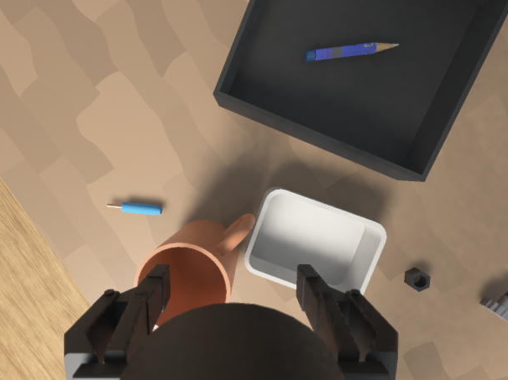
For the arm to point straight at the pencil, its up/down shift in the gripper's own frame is 177 millimeters up.
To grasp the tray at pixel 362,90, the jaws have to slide right.
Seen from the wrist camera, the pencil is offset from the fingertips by 107 millimeters right.
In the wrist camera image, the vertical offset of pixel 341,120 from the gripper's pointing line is 113 millimeters up.
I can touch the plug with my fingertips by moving 101 millimeters left, 23 millimeters up and 108 millimeters forward.
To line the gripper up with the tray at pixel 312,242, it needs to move 83 millimeters right.
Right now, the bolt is 268 millimeters from the gripper tips.
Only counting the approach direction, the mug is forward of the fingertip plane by 105 millimeters.
